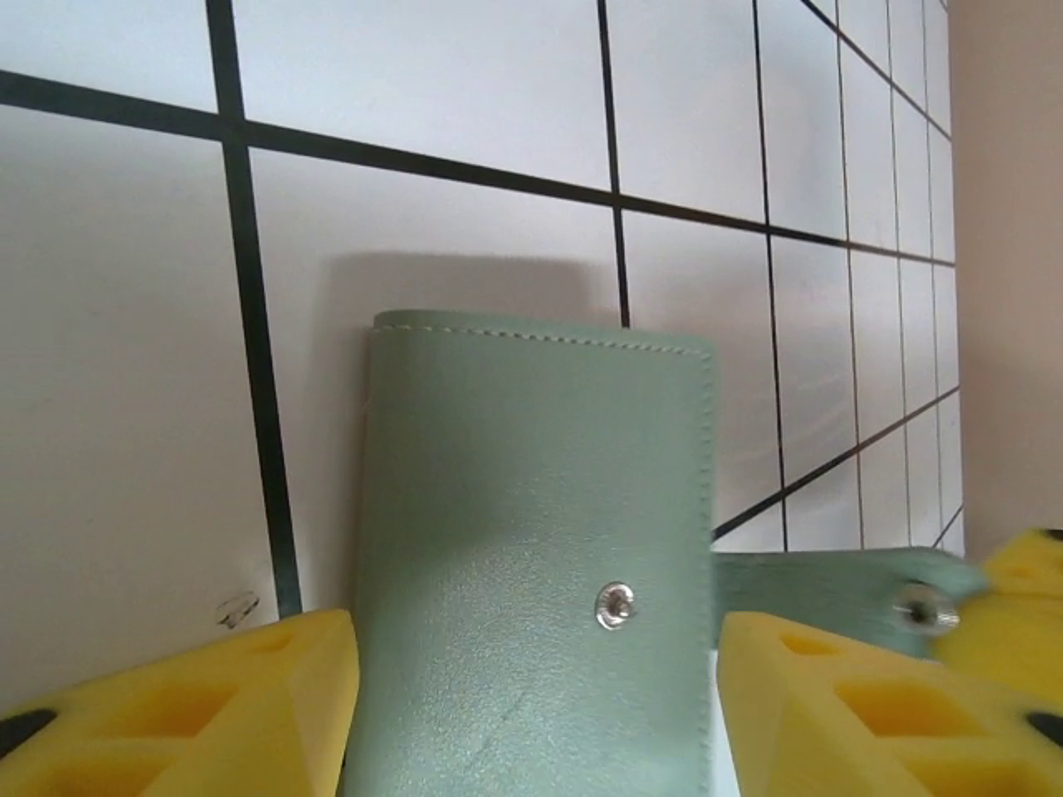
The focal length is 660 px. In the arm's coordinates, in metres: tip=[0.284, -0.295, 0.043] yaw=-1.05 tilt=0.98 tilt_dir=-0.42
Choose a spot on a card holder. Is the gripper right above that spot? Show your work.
Card holder: pixel (532, 497)
Going straight down, the gripper lands at: (446, 617)
Error right in the image ≈ 0.015 m
Error up in the image ≈ 0.019 m
Image right, in the arm's axes = (cos(yaw), sin(yaw)) = (cos(-1.05), sin(-1.05)) = (0.498, -0.867)
Image up, in the arm's axes = (-sin(yaw), cos(yaw)) = (0.867, 0.498)
Move = error right * image right + error up * image up = 0.015 * (0.498, -0.867) + 0.019 * (0.867, 0.498) = (0.024, -0.004) m
New position = tip + move = (0.284, -0.295) + (0.024, -0.004) = (0.308, -0.299) m
Length of the move = sqrt(0.024^2 + (-0.004)^2) = 0.024 m
Lined up (within 0.02 m)? 0.024 >= 0.02, so no
